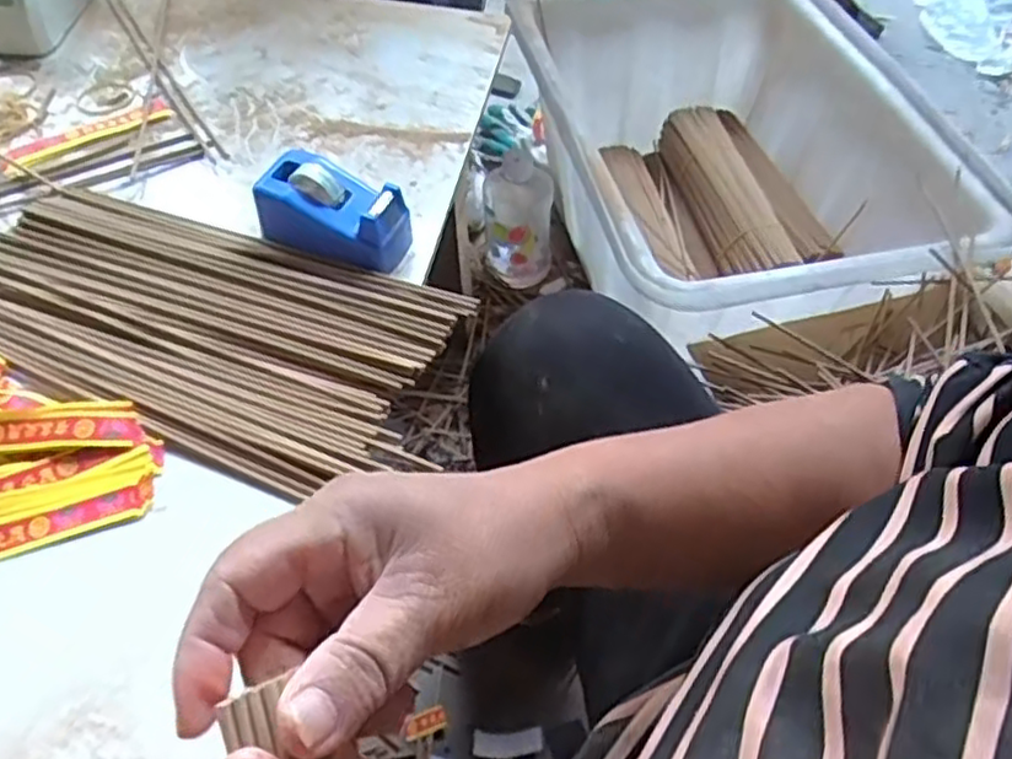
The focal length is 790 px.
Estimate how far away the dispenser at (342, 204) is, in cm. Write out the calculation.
Opposite edges: (253, 185), (412, 236)
True span ≈ 11.7 cm
Apparent span = √((412 - 253)² + (236 - 185)²) = 167 px
Distance = focal length · true span / apparent span = 790 · 11.7 / 167 = 55.3 cm
